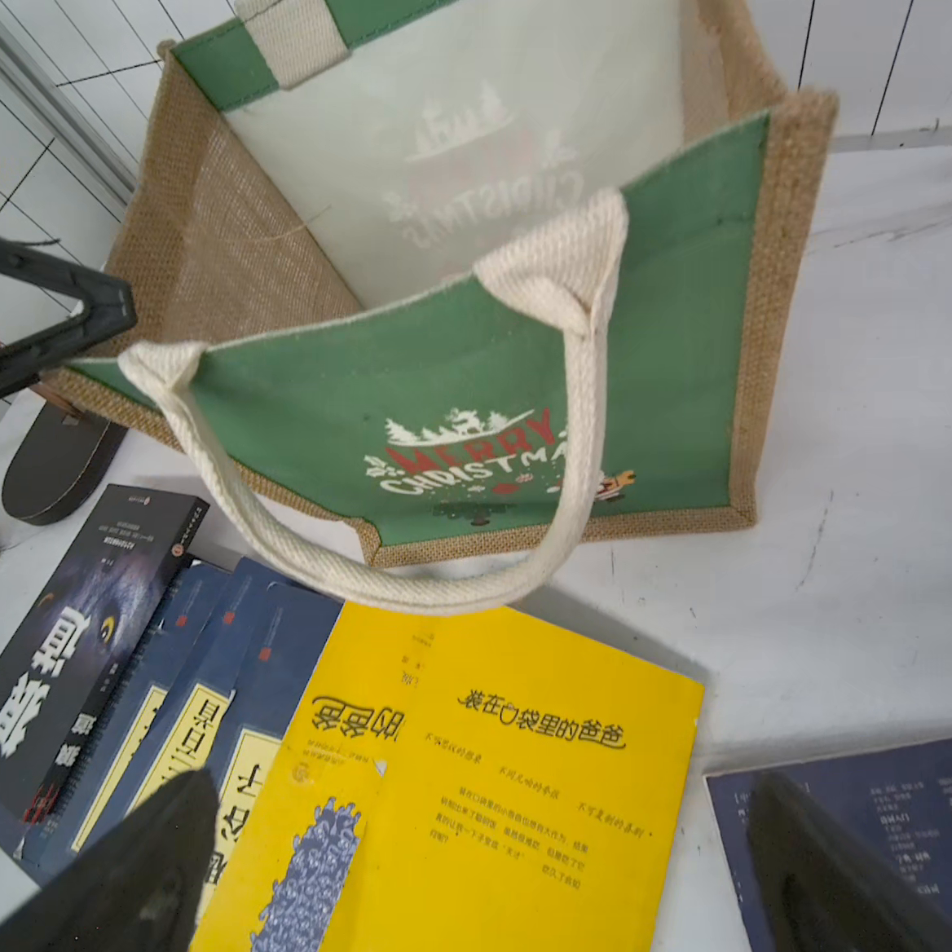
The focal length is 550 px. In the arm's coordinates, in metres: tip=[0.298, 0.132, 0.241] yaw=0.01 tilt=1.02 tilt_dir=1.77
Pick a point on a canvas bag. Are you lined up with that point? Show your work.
Canvas bag: pixel (406, 419)
Going straight down, the gripper lands at: (605, 821)
Gap right in the picture ≈ -0.048 m
Gap up in the picture ≈ 0.125 m
Picture right, in the arm's axes = (cos(yaw), sin(yaw)) = (cos(0.01), sin(0.01)) = (1.000, 0.010)
Picture up, in the arm's axes = (-sin(yaw), cos(yaw)) = (-0.010, 1.000)
Move = gap right × picture right + gap up × picture up = -0.048 × (1.000, 0.010) + 0.125 × (-0.010, 1.000) = (-0.049, 0.125) m
New position = tip + move = (0.298, 0.132) + (-0.049, 0.125) = (0.249, 0.257) m
Distance to move = √((-0.049)² + 0.125²) = 0.134 m
Lined up (within 0.02 m)? 0.134 ≥ 0.02, so no
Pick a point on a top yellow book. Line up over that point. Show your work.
Top yellow book: pixel (460, 833)
Going straight down, the gripper lands at: (605, 821)
Gap right in the picture ≈ -0.069 m
Gap up in the picture ≈ -0.005 m
Picture right, in the arm's axes = (cos(yaw), sin(yaw)) = (cos(0.01), sin(0.01)) = (1.000, 0.010)
Picture up, in the arm's axes = (-sin(yaw), cos(yaw)) = (-0.010, 1.000)
Move = gap right × picture right + gap up × picture up = -0.069 × (1.000, 0.010) + (-0.005) × (-0.010, 1.000) = (-0.069, -0.006) m
New position = tip + move = (0.298, 0.132) + (-0.069, -0.006) = (0.229, 0.126) m
Distance to move = √((-0.069)² + (-0.006)²) = 0.069 m
Lined up already (within 0.02 m)? 0.069 ≥ 0.02, so no
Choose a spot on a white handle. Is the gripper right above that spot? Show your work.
White handle: pixel (547, 276)
Going straight down, the gripper lands at: (605, 821)
Gap right in the picture ≈ 0.019 m (measured in the arm's xy plane; from this camera angle, the point appears left of the landing spot)
Gap up in the picture ≈ 0.110 m
Picture right, in the arm's axes = (cos(yaw), sin(yaw)) = (cos(0.01), sin(0.01)) = (1.000, 0.010)
Picture up, in the arm's axes = (-sin(yaw), cos(yaw)) = (-0.010, 1.000)
Move = gap right × picture right + gap up × picture up = 0.019 × (1.000, 0.010) + 0.110 × (-0.010, 1.000) = (0.018, 0.110) m
New position = tip + move = (0.298, 0.132) + (0.018, 0.110) = (0.316, 0.242) m
Distance to move = √(0.018² + 0.110²) = 0.111 m
Lined up (within 0.02 m)? 0.111 ≥ 0.02, so no
